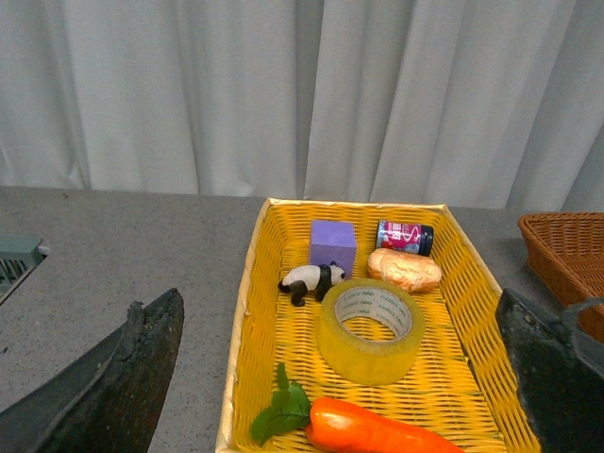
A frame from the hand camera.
Operator: For a person standing where the camera is and facing the same way, which hand, left or right, is nearer to the yellow tray basket at (458, 389)?
Robot: right
Operator: After giving the photo a quarter turn to the right, is the gripper above or below the tape at (368, 362)?
Robot: above
Operator: Suppose a robot must pull the yellow tray basket at (458, 389), not push it, so it lines up with the image centre. Which side of the yellow tray basket at (458, 389) should the gripper hold, left or right?
Robot: left
